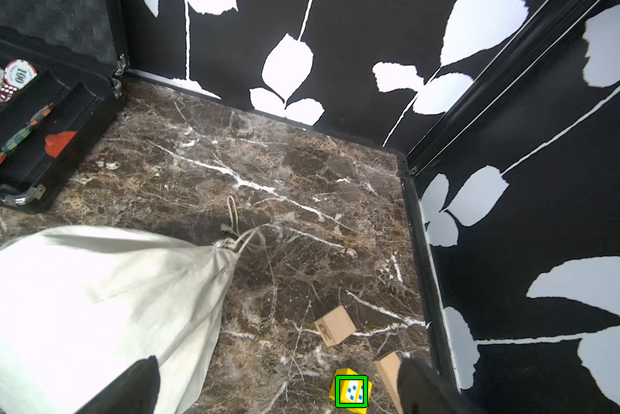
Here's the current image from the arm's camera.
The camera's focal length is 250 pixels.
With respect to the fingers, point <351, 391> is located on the right.
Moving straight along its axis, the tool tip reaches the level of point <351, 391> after 9.2 cm.
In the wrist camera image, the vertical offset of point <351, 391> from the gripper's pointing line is 16.1 cm down.
